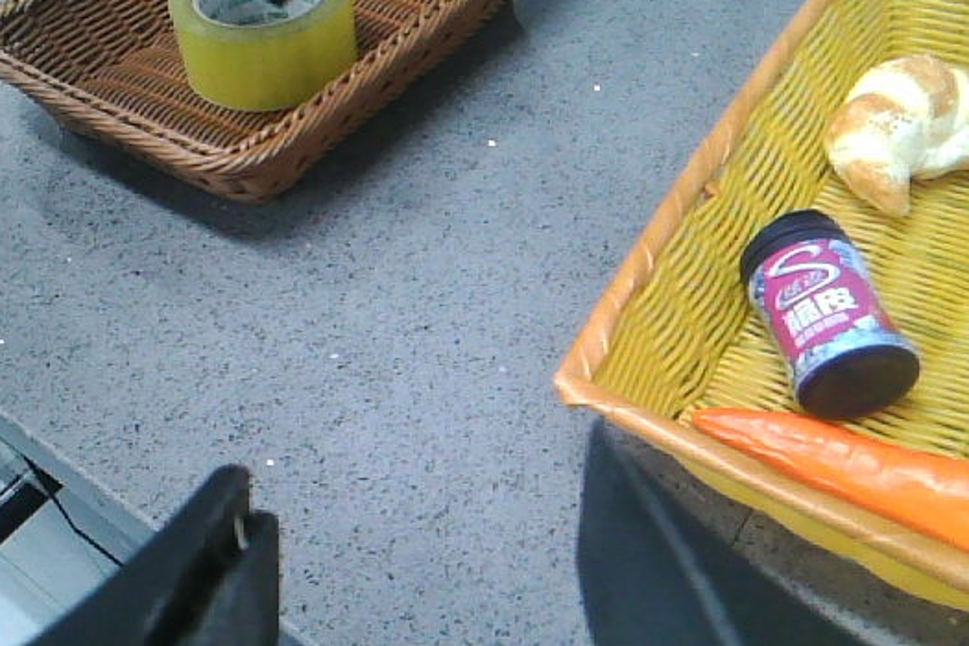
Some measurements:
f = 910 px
The approach-axis offset between the TCP and the yellow basket at [670, 344] is 9.7 inches.
The off-center distance of the carrot at [945, 499] from the gripper centerline is 7.1 inches right.
To be level with the dark can at [849, 362], the gripper must still advance 8.6 inches.
The along-axis distance from the fingertips to the carrot at [945, 499] works out to 6.7 inches.
The bread roll at [920, 117] lies to the gripper's right.
The distance from the camera to the bread roll at [920, 117] is 17.4 inches.
To center on the yellow basket at [670, 344], the arm must translate right.
